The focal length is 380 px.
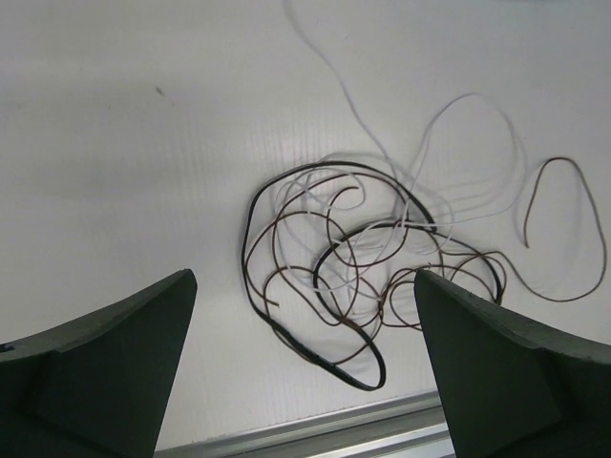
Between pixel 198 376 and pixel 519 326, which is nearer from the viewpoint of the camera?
pixel 519 326

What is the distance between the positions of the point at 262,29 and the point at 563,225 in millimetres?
310

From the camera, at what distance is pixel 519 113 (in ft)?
0.978

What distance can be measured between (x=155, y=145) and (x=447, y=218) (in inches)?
9.18

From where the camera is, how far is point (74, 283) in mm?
260

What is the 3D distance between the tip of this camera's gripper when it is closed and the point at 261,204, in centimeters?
13.4

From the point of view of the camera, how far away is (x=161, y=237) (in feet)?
0.870

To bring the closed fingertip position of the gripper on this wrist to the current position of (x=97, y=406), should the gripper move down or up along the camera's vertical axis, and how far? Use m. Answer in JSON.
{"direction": "down", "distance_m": 0.020}

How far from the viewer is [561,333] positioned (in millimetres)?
83

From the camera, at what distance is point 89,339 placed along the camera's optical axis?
83mm

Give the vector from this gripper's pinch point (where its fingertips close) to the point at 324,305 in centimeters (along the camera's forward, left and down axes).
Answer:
(15.0, -2.7, 3.5)

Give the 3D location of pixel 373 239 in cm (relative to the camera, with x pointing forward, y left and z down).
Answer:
(29.9, -6.6, -0.1)

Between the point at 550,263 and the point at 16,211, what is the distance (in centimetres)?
43.1

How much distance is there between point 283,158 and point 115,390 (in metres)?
0.206

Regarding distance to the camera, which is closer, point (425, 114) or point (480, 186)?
point (425, 114)

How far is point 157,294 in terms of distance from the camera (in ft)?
0.382

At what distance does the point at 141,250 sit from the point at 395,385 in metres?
0.245

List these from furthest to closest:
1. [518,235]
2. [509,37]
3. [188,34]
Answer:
[518,235], [509,37], [188,34]

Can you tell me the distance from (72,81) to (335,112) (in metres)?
0.173

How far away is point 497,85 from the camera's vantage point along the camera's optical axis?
28.9 centimetres

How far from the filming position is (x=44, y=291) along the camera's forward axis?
25.7cm

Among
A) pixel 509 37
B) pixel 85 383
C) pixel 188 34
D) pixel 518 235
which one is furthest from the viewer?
pixel 518 235

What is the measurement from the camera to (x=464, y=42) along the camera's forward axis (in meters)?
0.277

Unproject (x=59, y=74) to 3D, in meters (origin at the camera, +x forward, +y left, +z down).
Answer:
(0.232, 0.143, -0.104)

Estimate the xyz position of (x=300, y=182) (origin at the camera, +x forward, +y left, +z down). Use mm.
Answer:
(277, -6, -43)

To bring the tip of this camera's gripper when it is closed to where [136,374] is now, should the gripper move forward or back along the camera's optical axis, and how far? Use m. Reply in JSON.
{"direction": "back", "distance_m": 0.049}

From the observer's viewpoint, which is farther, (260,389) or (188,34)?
(260,389)
